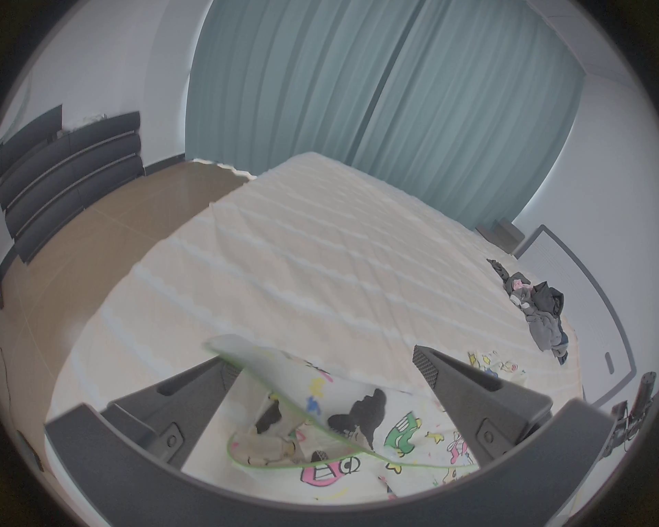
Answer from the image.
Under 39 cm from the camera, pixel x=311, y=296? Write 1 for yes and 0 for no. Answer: 1
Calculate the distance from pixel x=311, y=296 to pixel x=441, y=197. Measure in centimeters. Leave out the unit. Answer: 149.5
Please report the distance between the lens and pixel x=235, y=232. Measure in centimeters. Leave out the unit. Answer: 29.8
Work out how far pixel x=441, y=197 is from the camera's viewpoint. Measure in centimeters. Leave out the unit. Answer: 124.8
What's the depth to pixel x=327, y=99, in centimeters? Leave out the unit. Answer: 94.8
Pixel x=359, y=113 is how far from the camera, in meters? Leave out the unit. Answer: 0.974
